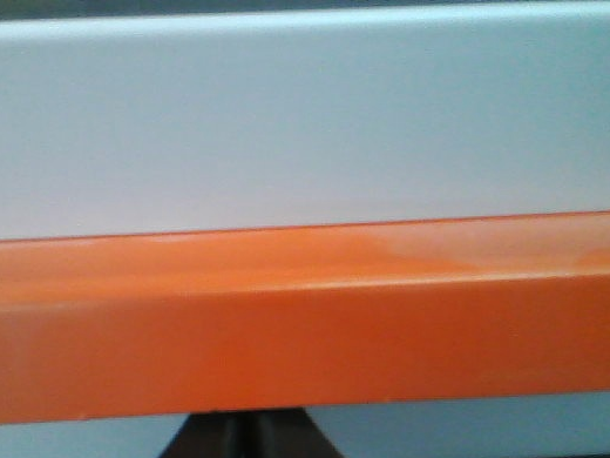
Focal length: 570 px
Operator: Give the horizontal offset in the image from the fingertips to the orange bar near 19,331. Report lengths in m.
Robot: 0.035 left
